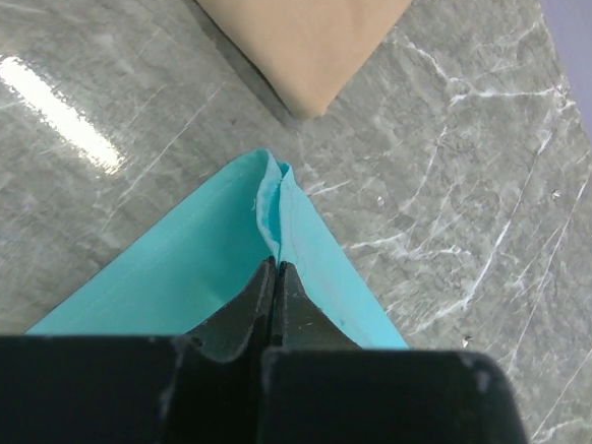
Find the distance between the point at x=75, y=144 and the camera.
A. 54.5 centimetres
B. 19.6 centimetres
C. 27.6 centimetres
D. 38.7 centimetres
B. 19.6 centimetres
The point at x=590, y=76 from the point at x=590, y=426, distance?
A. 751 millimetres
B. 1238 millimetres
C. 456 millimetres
C. 456 millimetres
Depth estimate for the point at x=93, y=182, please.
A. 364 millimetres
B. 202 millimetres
B. 202 millimetres
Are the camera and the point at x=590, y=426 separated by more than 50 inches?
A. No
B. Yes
A. No
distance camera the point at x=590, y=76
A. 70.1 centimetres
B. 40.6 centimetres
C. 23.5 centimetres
B. 40.6 centimetres
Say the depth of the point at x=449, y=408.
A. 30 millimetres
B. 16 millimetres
A. 30 millimetres
